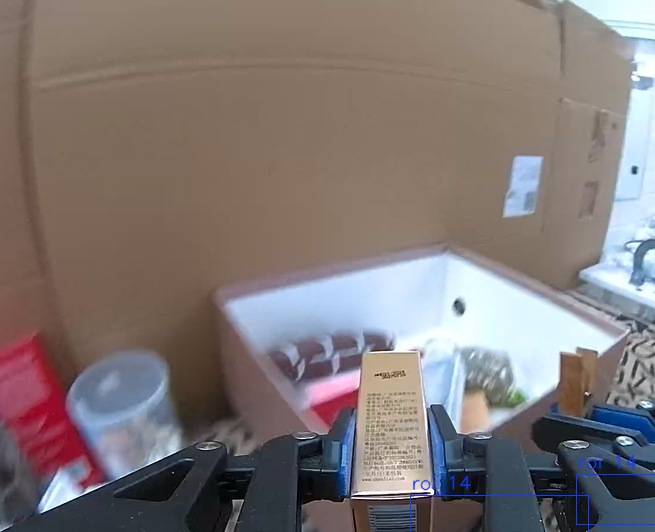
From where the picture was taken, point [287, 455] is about 9.1 cm away.
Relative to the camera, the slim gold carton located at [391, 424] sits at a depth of 12.3 cm.
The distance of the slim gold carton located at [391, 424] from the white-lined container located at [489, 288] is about 40.2 cm.
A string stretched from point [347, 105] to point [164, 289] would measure 24.1 cm.
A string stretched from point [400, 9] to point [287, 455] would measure 44.3 cm.
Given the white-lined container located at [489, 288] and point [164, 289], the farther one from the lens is the white-lined container located at [489, 288].
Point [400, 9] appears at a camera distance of 39.8 cm.
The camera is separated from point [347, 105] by 40.9 cm.
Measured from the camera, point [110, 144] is 31.5 cm away.
